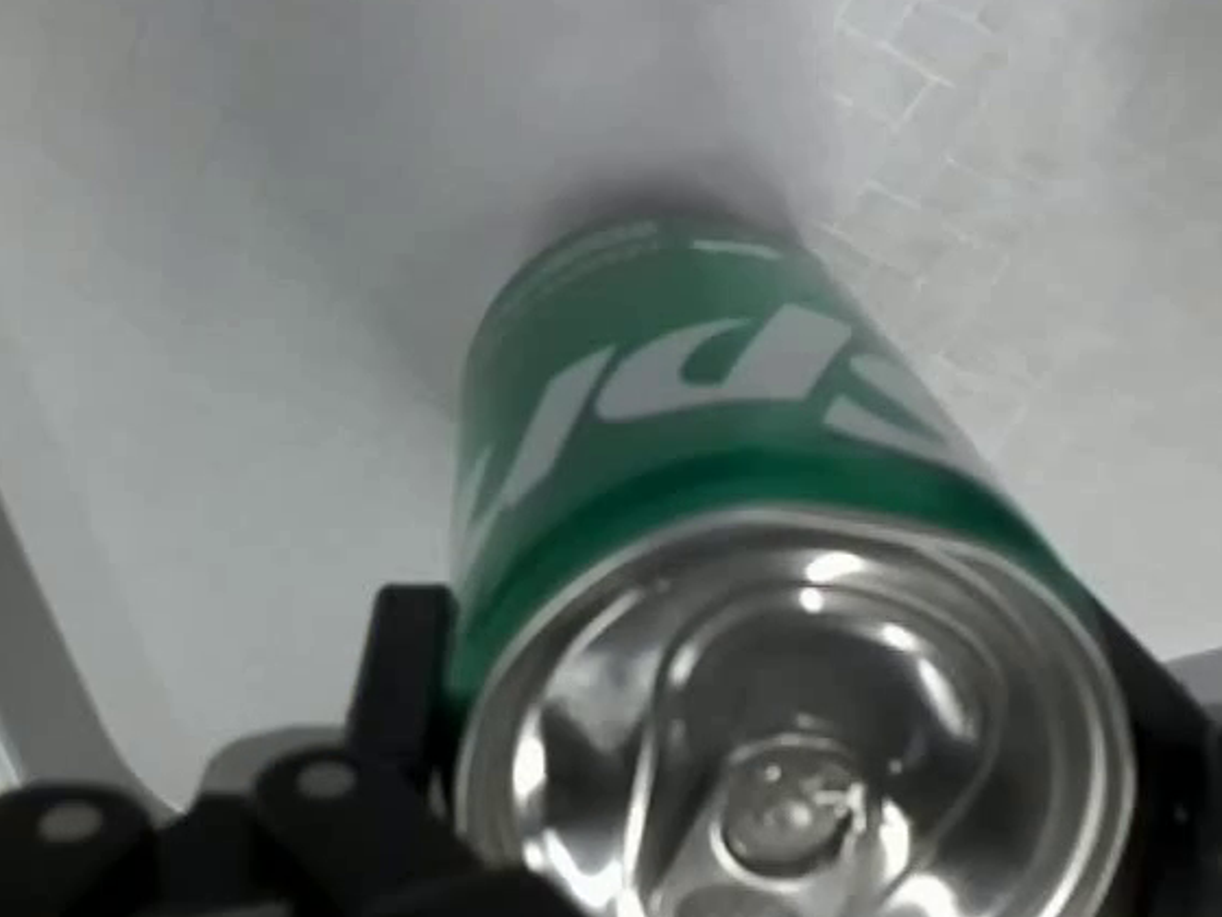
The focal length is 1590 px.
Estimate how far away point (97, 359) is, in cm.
23.5
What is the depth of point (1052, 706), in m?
0.136
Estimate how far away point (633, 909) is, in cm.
14.4
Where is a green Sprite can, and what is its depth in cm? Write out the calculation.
Location: (797, 743)
Opposite edges: (461, 623), (1092, 623)
Span in the image = 1092 - 461 = 631 px
Physical span ≈ 5.4 cm
Distance from the camera = focal length * physical span / span in the image = 1590 * 5.4 / 631 = 13.6 cm
